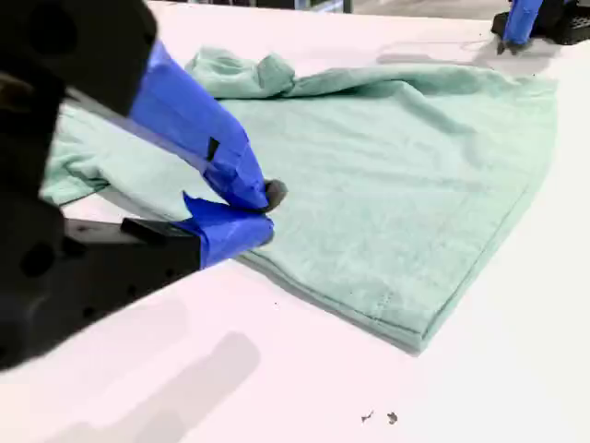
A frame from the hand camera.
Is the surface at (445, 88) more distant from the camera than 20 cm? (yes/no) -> Yes.
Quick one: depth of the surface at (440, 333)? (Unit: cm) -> Around 13.4 cm.
